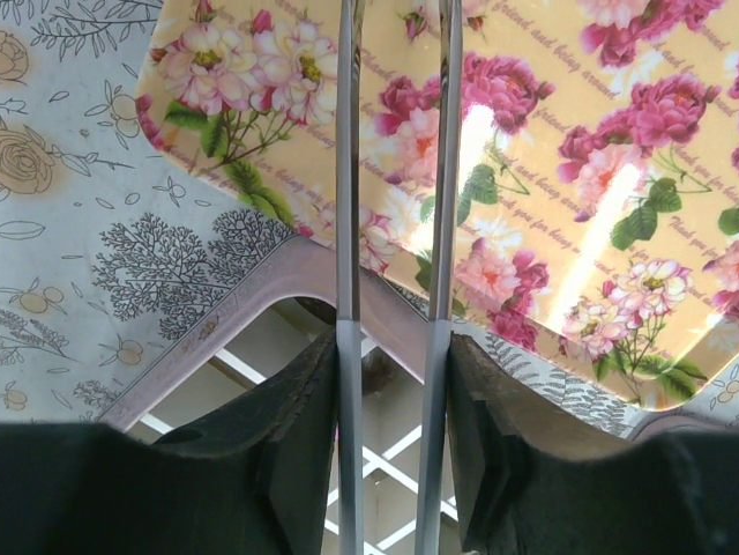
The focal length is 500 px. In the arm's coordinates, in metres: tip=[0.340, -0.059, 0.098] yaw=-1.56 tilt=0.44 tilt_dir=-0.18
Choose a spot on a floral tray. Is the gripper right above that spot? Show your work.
Floral tray: pixel (676, 185)
Going straight down, the gripper lands at: (384, 250)
Gap right in the image ≈ 0.131 m
Gap up in the image ≈ 0.027 m
Image right, in the arm's axes = (cos(yaw), sin(yaw)) = (cos(-1.56), sin(-1.56)) = (0.011, -1.000)
Image up, in the arm's axes = (-sin(yaw), cos(yaw)) = (1.000, 0.011)
Move = gap right * image right + gap up * image up = 0.131 * (0.011, -1.000) + 0.027 * (1.000, 0.011) = (0.028, -0.131) m
Target = tip + move = (0.340, -0.059) + (0.028, -0.131) = (0.368, -0.190) m
Length of the move = sqrt(0.028^2 + (-0.131)^2) = 0.134 m
Lined up (within 0.02 m)? 0.134 >= 0.02, so no
